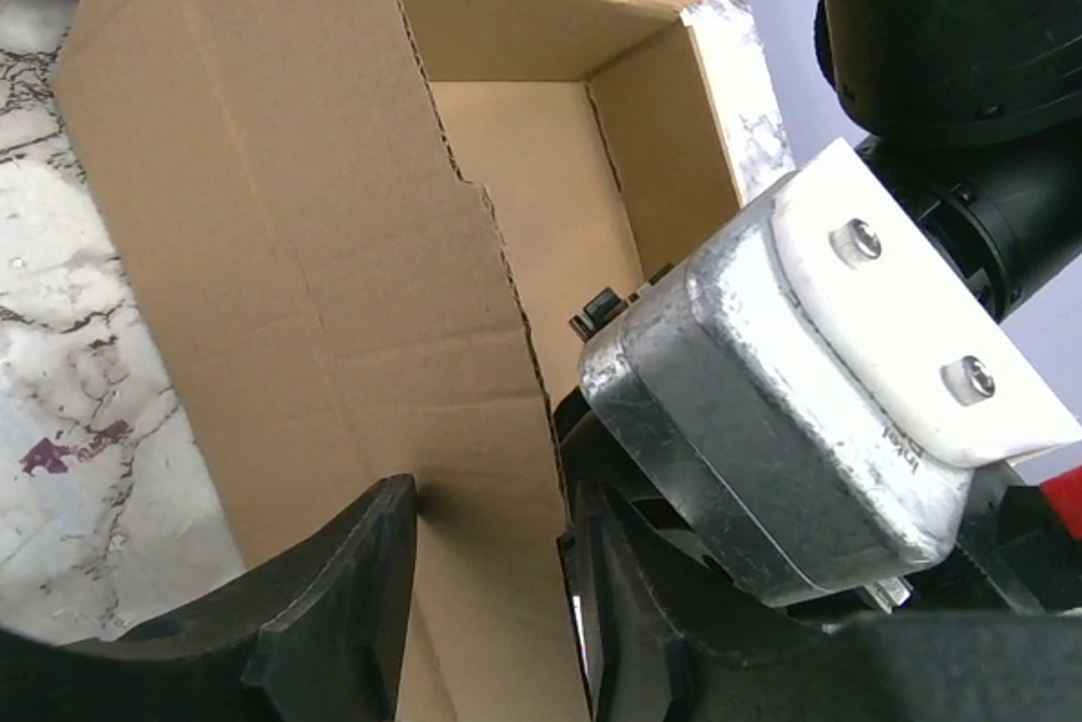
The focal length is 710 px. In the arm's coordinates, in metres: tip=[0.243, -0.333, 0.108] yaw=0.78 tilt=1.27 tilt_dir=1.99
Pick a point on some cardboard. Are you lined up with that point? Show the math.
Cardboard: at (367, 175)
Going straight down, the gripper lands at: (265, 517)
Error right in the picture ≈ -0.043 m (as if seen from straight overhead; perspective puts the point's pixel right of the landing spot)
Error up in the picture ≈ 0.052 m
Picture right, in the arm's axes = (cos(yaw), sin(yaw)) = (cos(0.78), sin(0.78)) = (0.711, 0.703)
Picture up, in the arm's axes = (-sin(yaw), cos(yaw)) = (-0.703, 0.711)
Move = error right × picture right + error up × picture up = -0.043 × (0.711, 0.703) + 0.052 × (-0.703, 0.711) = (-0.067, 0.007) m
Target = tip + move = (0.243, -0.333) + (-0.067, 0.007) = (0.176, -0.326) m
Length of the move = √((-0.067)² + 0.007²) = 0.067 m
Lined up (within 0.02 m)? 0.067 ≥ 0.02, so no
